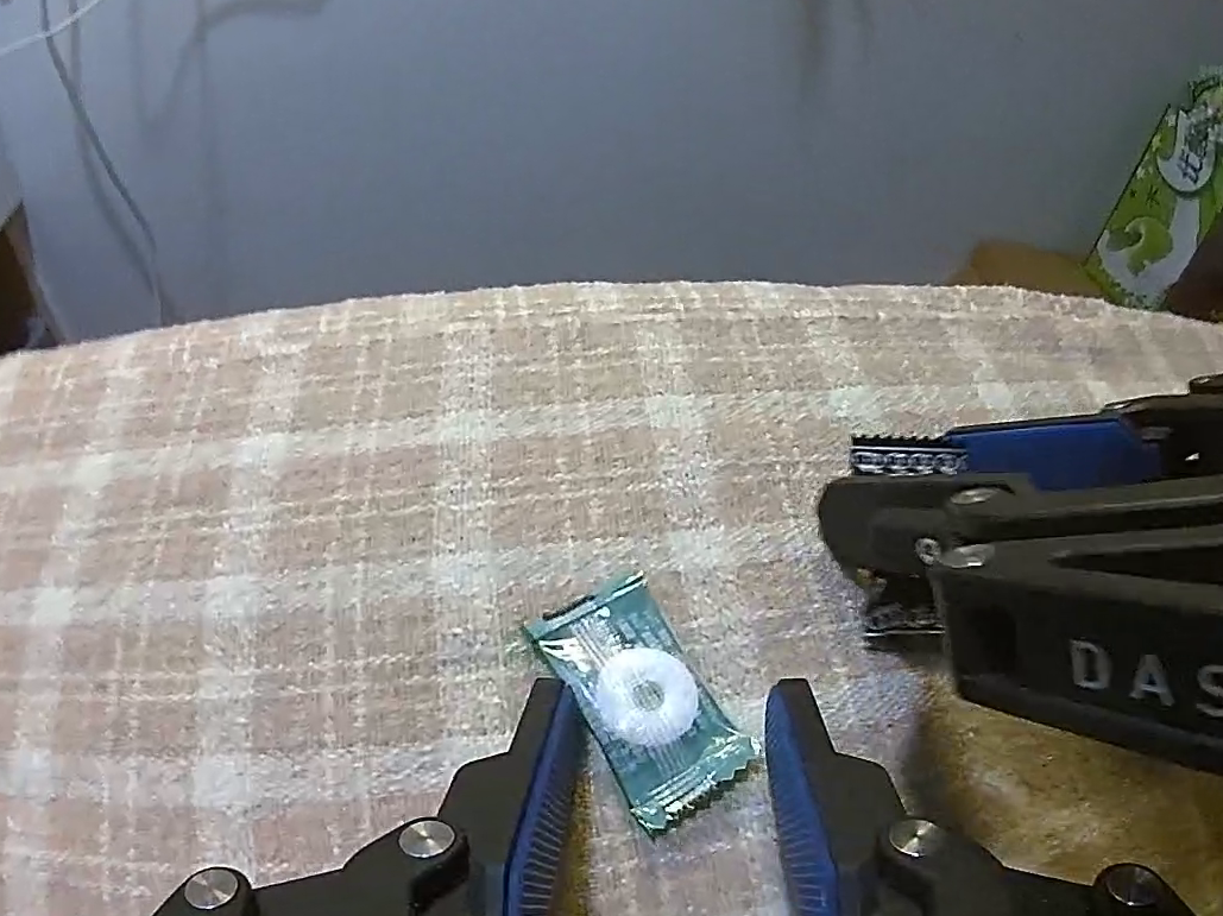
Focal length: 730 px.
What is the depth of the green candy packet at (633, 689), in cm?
13.5
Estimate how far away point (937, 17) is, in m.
0.50
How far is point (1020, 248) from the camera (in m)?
0.75
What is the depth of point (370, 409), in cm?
16.2
